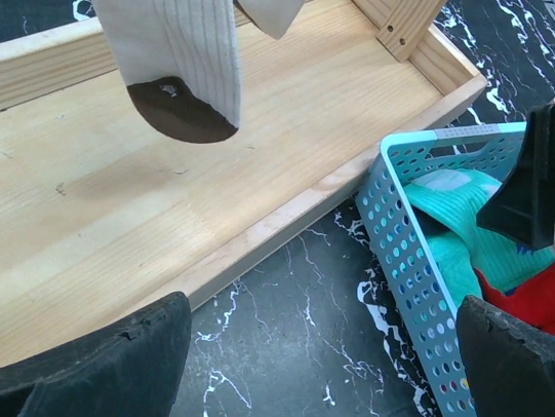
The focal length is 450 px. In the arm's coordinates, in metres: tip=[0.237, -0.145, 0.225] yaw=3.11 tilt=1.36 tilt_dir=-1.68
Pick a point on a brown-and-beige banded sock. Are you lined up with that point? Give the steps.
Brown-and-beige banded sock: at (169, 36)
Where the gripper would land, going straight down: (227, 396)
Error right in the picture ≈ -0.070 m
Error up in the picture ≈ 0.137 m
Picture right, in the arm's axes = (cos(yaw), sin(yaw)) = (cos(3.11), sin(3.11)) = (-1.000, 0.032)
Picture up, in the arm's axes = (-sin(yaw), cos(yaw)) = (-0.032, -1.000)
Move = error right * picture right + error up * picture up = -0.070 * (-1.000, 0.032) + 0.137 * (-0.032, -1.000) = (0.066, -0.139) m
Target = tip + move = (0.237, -0.145) + (0.066, -0.139) = (0.303, -0.284) m
Length of the move = sqrt(0.066^2 + (-0.139)^2) = 0.154 m
Lined up (within 0.02 m)? 0.154 >= 0.02, so no
